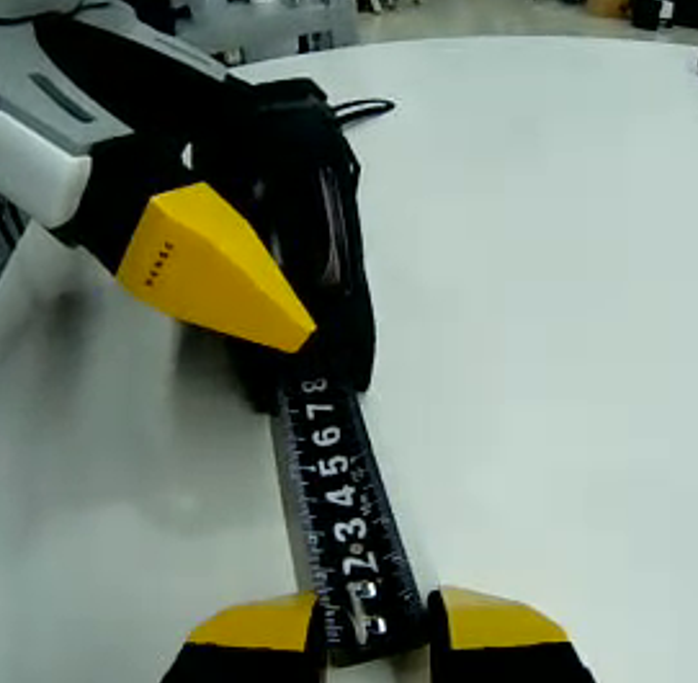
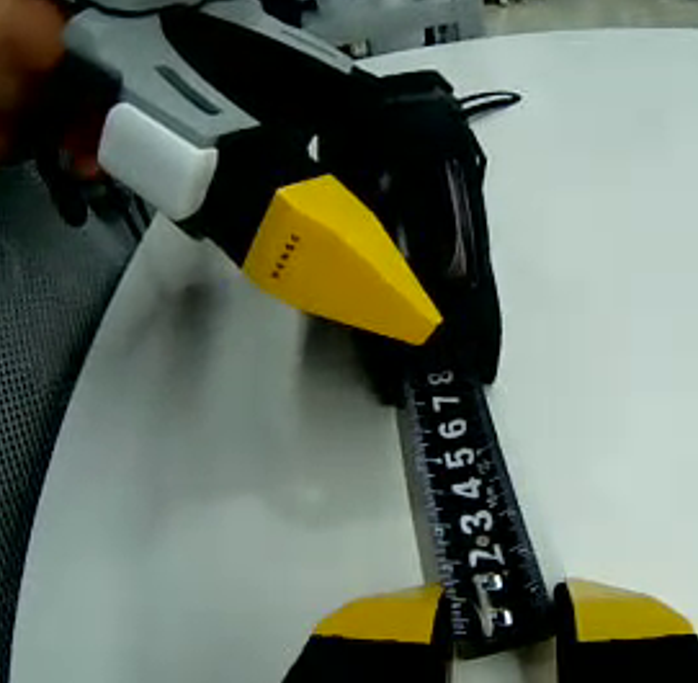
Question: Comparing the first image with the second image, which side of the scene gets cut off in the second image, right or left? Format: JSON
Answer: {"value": "right"}

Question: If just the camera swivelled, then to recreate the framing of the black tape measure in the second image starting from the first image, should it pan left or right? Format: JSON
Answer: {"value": "left"}

